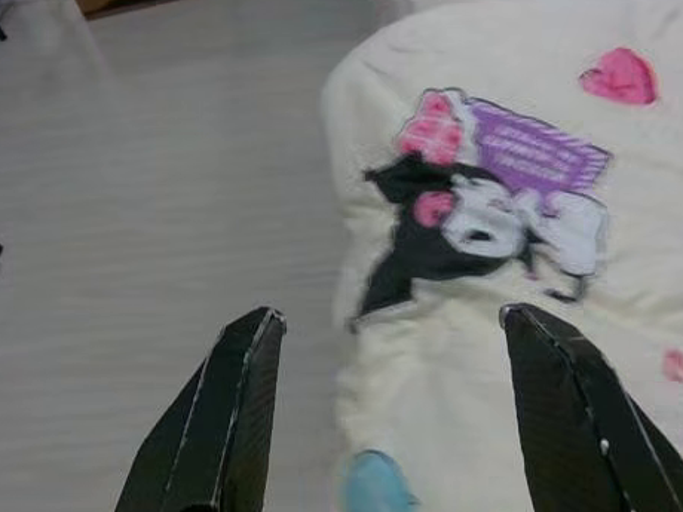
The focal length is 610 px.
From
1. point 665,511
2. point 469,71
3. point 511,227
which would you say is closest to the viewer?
point 665,511

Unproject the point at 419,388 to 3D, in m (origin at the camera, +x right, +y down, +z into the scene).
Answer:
(0.053, 0.090, 0.413)

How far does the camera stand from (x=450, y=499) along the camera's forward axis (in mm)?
356

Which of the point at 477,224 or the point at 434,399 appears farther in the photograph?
the point at 477,224

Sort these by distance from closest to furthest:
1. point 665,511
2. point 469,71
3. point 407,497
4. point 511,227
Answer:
point 665,511, point 407,497, point 511,227, point 469,71

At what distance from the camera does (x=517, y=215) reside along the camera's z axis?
0.469m

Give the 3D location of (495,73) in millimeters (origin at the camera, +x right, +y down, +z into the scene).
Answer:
(143, -170, 566)

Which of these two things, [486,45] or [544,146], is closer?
[544,146]

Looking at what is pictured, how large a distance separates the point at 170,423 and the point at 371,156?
20.15 inches

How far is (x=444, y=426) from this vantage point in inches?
15.18

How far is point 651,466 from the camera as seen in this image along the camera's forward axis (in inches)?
2.79

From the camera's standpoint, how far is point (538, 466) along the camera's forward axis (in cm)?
9.4

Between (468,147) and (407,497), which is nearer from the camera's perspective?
(407,497)

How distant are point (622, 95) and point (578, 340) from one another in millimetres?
523

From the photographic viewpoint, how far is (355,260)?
21.84 inches

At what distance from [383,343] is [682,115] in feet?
1.087

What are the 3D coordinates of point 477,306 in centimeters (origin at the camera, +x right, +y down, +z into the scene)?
(9.6, 3.6, 42.7)

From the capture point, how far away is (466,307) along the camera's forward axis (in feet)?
1.407

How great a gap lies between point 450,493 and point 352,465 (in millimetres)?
97

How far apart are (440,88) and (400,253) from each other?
17.7cm

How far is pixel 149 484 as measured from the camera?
0.070m

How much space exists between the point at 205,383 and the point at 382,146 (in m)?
0.501

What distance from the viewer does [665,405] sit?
0.365 metres
